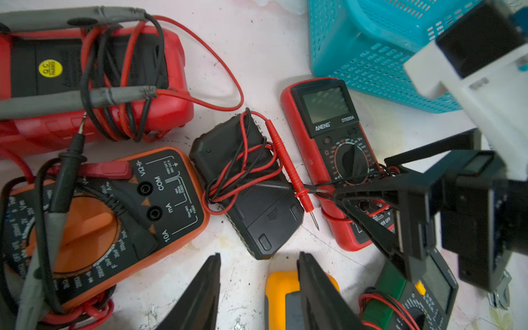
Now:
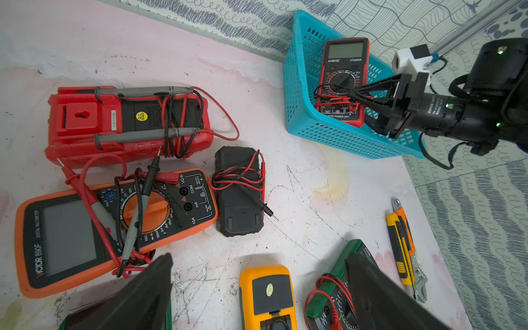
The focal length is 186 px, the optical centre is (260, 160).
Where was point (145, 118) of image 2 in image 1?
[57, 72]
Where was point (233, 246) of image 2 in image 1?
[236, 261]
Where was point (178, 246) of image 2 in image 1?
[151, 272]
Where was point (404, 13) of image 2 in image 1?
out of view
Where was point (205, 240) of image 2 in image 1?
[192, 257]
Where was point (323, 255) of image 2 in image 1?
[368, 257]
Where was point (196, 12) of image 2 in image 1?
out of view
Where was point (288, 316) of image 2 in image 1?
out of view
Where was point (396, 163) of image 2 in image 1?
[468, 117]
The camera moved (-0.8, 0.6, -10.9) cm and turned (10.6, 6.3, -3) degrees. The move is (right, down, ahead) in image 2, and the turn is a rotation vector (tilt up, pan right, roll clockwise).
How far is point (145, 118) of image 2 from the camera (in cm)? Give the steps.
Same point in image 1: (57, 72)
Lens distortion: small
Corrected for the turn = (57, 72) rotated by (-10.6, -6.3, 3) degrees = (30, 91)
Parallax in x = 30 - 145 = -115 px
Pixels from centre = 30 - 260 = -230 px
Depth = (focal length * move right - pixels from centre * move ahead) / parallax = (186 * (-0.8) - (-230) * (-10.9)) / (-115) = (-148.8 - 2507) / (-115) = -2655.8 / (-115) = 23.1 cm
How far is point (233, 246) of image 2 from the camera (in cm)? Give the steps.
Same point in image 1: (236, 261)
Lens distortion: small, but non-square pixels can throw off triangulation
Depth by eye: about 27.0 cm
